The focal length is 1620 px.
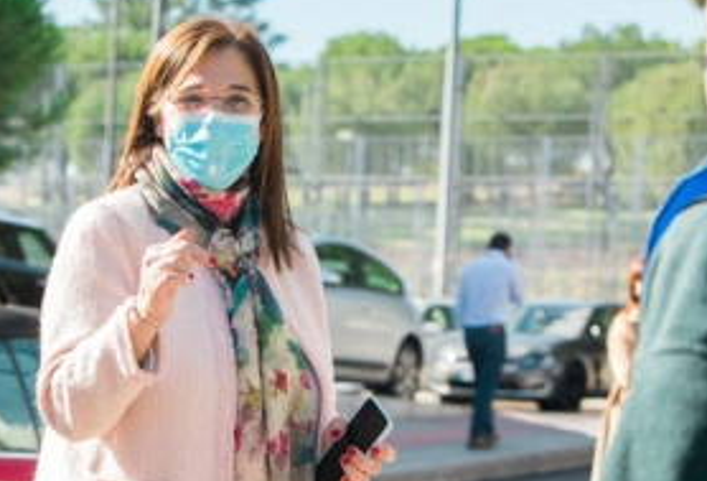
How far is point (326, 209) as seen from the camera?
30019 mm

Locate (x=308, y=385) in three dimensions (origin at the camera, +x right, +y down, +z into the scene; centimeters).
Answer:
(-9, 29, 325)

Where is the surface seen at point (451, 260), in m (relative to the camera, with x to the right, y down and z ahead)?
(1.64, 0.35, 27.46)

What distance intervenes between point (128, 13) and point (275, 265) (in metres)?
75.8

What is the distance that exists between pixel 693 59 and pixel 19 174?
12.4 metres

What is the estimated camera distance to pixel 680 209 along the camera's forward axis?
1.91 metres

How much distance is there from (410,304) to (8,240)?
5.53 meters

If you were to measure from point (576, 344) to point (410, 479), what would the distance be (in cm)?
803

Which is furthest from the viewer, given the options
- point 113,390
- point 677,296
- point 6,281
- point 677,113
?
point 677,113

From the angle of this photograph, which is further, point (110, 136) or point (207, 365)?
point (110, 136)

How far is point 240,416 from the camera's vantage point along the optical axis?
310cm

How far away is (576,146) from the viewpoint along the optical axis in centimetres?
2846

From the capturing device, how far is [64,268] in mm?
3078

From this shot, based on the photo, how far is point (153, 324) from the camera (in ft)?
9.36

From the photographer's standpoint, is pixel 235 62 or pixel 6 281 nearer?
pixel 235 62

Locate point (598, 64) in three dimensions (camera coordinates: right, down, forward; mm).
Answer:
(4237, -3036, 28502)

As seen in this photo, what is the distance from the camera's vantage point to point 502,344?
1513cm

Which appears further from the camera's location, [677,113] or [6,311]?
[677,113]

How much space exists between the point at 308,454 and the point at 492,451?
39.2ft

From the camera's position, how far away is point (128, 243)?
3.11 metres

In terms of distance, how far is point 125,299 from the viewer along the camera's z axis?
3.05m

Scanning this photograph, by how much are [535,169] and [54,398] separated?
85.5 ft

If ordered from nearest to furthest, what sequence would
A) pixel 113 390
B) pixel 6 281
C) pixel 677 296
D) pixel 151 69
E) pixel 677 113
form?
pixel 677 296, pixel 113 390, pixel 151 69, pixel 6 281, pixel 677 113
